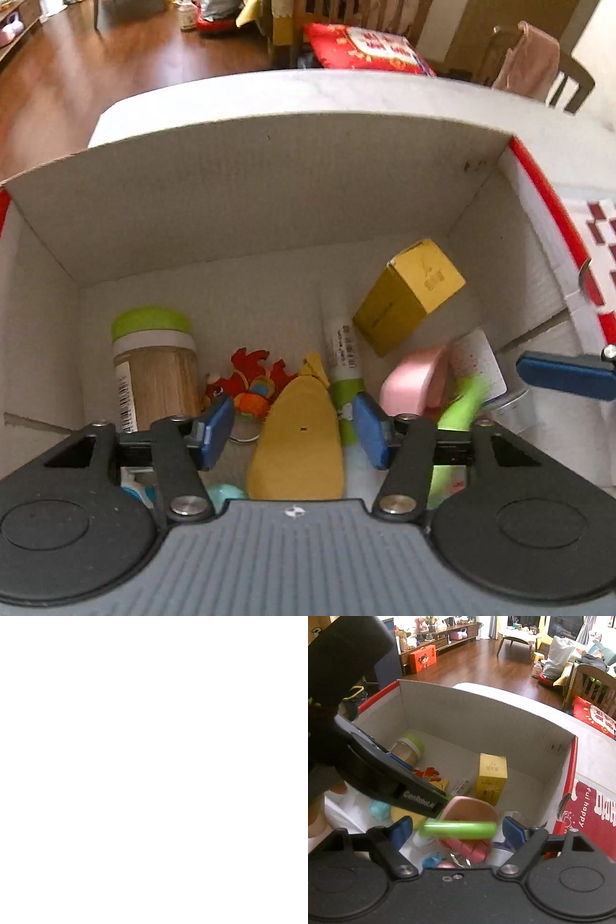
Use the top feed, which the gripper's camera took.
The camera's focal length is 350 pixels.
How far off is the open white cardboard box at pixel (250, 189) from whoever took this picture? 176 mm.
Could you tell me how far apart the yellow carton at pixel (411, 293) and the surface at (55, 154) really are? 1692 mm.
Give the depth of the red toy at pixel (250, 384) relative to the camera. 184 mm.
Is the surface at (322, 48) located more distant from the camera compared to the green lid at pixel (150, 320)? Yes.
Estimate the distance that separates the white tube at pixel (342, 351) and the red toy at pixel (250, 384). 54 mm.
